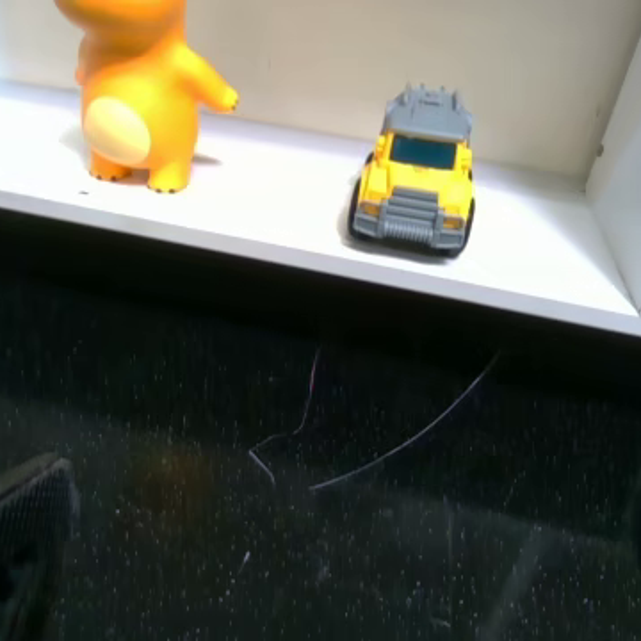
The distance between the lens and the yellow toy truck is 281 mm.
The true width of the yellow toy truck is 53 mm.
